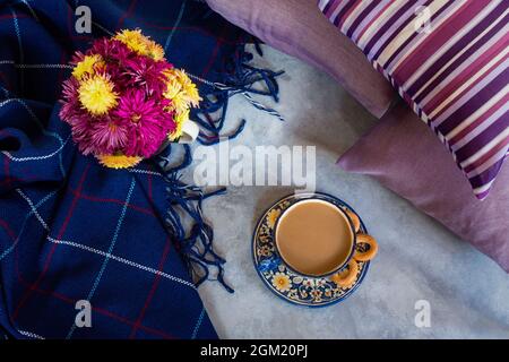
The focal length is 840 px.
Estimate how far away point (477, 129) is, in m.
1.002
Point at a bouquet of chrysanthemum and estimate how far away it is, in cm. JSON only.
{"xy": [126, 100], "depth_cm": 106.0}
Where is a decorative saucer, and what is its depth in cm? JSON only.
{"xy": [290, 277], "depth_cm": 117.3}
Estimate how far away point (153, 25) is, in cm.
128.7
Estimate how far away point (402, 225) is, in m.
1.241
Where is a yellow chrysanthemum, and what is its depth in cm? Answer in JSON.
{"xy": [119, 161], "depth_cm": 113.3}
